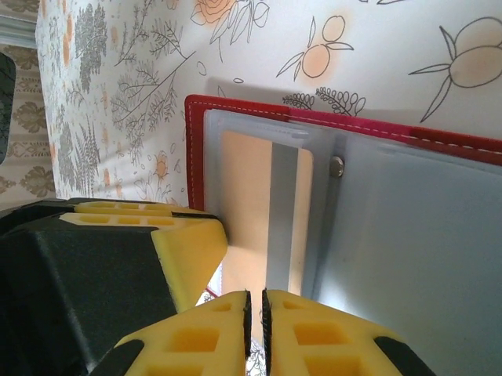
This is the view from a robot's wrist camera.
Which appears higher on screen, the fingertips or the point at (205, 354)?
In the frame, the fingertips appear higher than the point at (205, 354).

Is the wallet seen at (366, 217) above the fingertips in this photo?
Yes.

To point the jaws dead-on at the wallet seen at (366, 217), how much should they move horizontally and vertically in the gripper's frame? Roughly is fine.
The gripper should go 0.03 m right and 0.03 m up.

